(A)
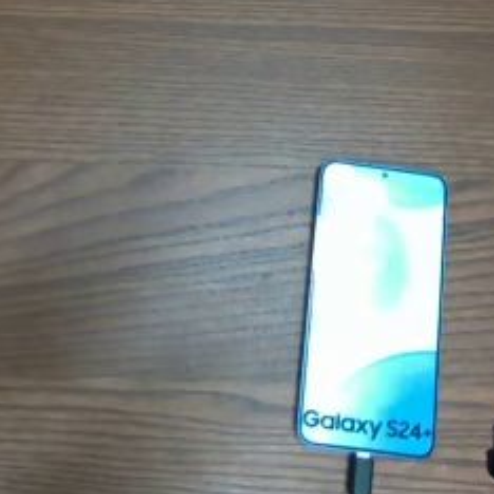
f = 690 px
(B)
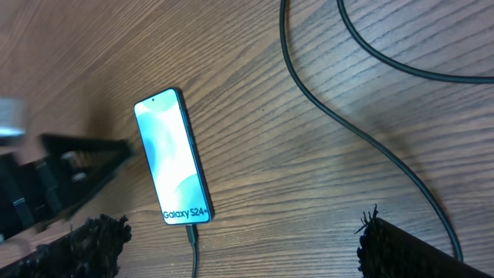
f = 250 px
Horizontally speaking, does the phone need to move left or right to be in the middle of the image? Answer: Right
